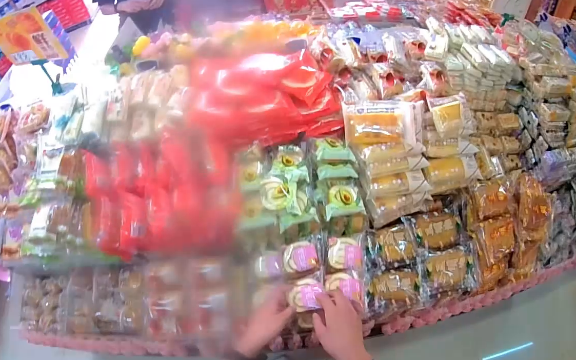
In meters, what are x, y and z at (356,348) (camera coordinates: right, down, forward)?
(0.128, 0.284, 0.479)

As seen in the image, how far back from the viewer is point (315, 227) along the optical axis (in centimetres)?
74.5

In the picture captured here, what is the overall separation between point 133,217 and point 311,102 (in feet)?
1.644

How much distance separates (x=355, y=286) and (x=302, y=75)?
1.677ft

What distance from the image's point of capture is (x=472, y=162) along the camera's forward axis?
71.4 centimetres

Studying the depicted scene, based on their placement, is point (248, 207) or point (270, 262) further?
point (270, 262)

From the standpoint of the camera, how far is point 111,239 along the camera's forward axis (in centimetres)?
64.4

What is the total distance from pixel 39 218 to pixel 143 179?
0.304 m

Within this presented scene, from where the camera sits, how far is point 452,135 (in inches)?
27.49

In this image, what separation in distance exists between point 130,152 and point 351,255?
23.04 inches

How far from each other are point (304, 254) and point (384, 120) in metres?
0.348

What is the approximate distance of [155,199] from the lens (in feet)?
2.241

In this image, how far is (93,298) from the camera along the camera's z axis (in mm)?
777

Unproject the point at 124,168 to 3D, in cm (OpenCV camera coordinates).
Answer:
(-39.2, -3.3, 69.2)

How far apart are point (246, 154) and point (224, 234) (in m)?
0.196

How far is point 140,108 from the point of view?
747mm

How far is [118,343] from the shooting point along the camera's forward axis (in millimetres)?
687

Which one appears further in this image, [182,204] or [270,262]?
[270,262]

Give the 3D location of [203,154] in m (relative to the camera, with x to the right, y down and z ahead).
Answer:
(-0.195, -0.061, 0.711)

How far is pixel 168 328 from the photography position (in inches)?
28.28
